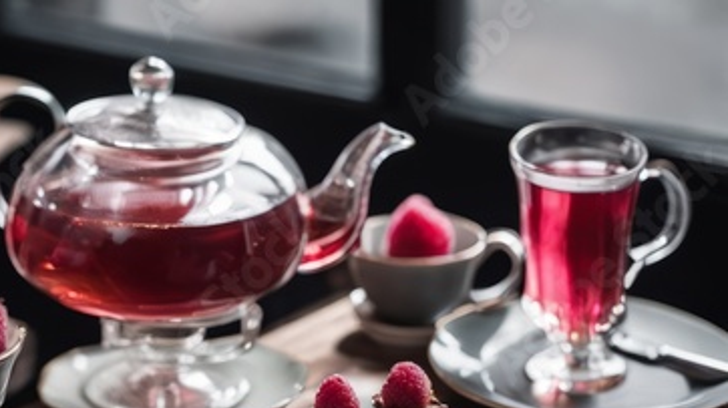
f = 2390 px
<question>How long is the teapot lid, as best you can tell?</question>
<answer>Approximately 0.09 meters</answer>
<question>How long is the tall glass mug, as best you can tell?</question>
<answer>Approximately 0.14 meters</answer>
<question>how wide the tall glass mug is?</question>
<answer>Approximately 0.08 meters</answer>
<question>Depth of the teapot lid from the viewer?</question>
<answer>Approximately 1.23 meters</answer>
